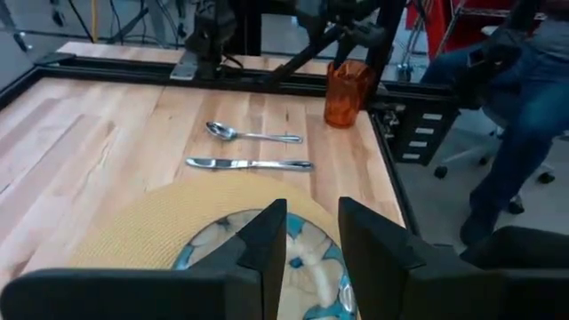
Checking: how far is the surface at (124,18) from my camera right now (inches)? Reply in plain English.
111.7 inches, roughly.
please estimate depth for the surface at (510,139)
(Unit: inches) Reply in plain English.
43.3 inches from the camera.
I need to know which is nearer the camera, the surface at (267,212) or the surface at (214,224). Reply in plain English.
The surface at (267,212), I think.
